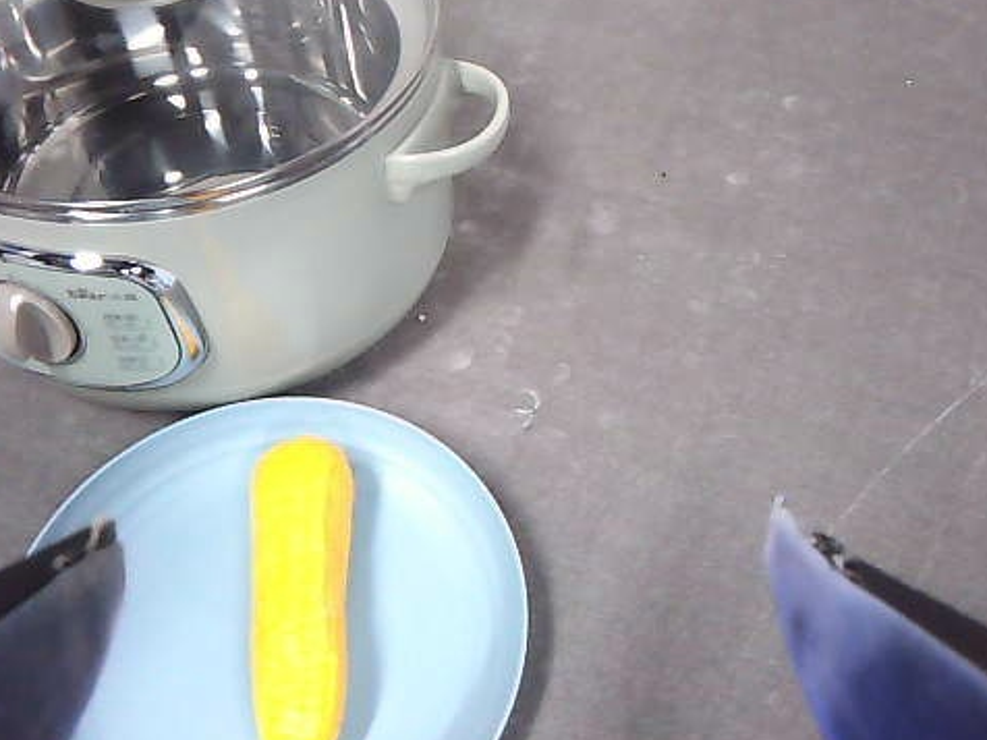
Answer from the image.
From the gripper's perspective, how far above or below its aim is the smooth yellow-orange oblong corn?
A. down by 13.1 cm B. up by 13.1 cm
A. down by 13.1 cm
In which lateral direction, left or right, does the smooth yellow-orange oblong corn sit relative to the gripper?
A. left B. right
A. left
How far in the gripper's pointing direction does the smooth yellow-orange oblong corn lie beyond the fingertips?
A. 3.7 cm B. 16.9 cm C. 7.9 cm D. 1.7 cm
B. 16.9 cm
